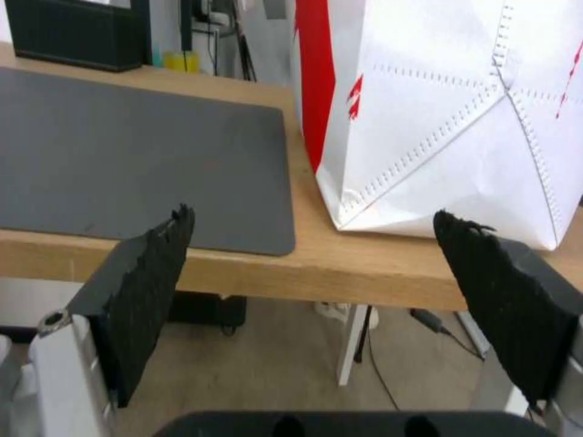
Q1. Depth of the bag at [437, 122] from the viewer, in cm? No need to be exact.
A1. 21

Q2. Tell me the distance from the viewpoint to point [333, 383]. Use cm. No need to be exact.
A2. 107

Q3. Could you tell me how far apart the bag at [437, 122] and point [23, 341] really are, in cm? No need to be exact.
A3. 137

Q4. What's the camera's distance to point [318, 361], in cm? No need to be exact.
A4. 113

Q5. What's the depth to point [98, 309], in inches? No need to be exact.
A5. 3

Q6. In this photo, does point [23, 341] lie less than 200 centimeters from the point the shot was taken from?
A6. Yes

